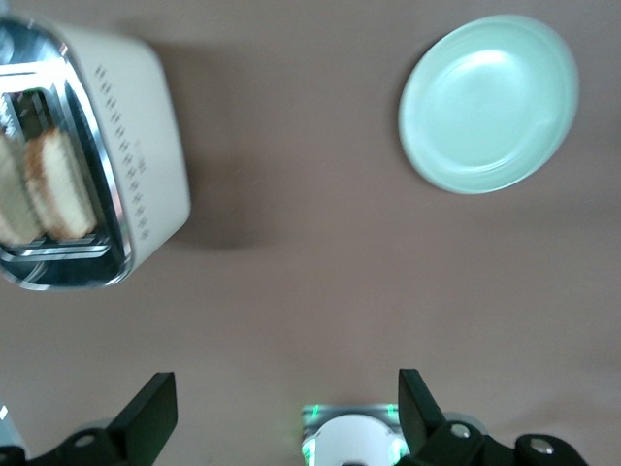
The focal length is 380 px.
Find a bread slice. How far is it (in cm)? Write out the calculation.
Location: (54, 182)
Opposite edges: (39, 136), (73, 238)
Apparent size = √((73 - 39)² + (238 - 136)²) = 108 px
Physical size ≈ 9.0 cm
Depth = focal length · physical size / apparent size = 380 · 9.0 / 108 = 31.7 cm
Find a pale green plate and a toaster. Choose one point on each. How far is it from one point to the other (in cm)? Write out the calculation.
Pale green plate: pixel (488, 106), depth ≈ 45.6 cm
Toaster: pixel (89, 84), depth ≈ 32.0 cm
Gap across the image ≈ 40.7 cm
Depth gap = 45.6 - 32.0 = 13.6 cm
Distance = √(gap across the image² + depth gap²) = √(40.7² + 13.6²) = 42.9 cm
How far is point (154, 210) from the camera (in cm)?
41.0
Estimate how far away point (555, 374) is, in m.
0.607
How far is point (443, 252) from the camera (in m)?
0.540
